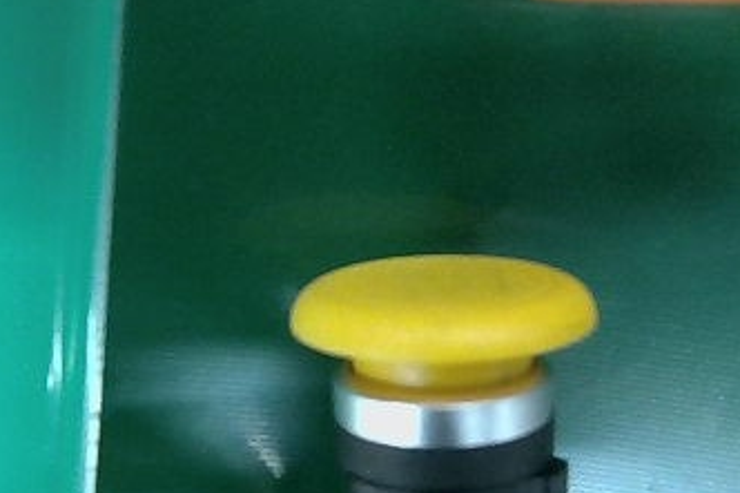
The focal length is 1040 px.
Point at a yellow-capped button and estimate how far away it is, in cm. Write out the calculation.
Pixel: (417, 320)
Edge pixels: (293, 322), (596, 322)
Apparent size = 596 - 293 = 303 px
Physical size: about 3.8 cm
Distance = focal length * physical size / apparent size = 1040 * 3.8 / 303 = 13.0 cm
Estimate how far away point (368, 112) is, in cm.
14.9
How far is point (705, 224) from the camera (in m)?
0.155
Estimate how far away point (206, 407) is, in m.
0.162
